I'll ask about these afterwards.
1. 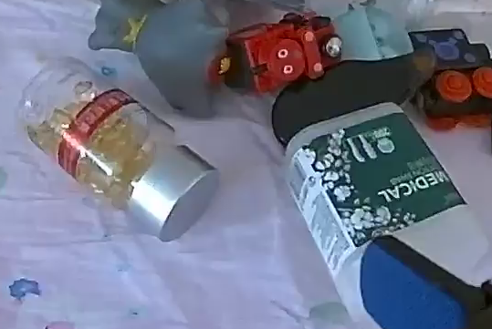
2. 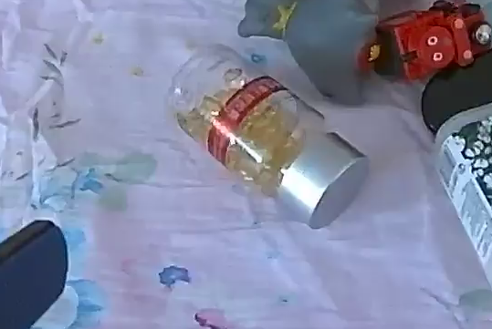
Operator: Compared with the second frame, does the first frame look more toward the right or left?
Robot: right
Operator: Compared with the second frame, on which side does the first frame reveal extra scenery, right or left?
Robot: right
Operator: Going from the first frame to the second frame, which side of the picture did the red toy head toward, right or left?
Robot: right
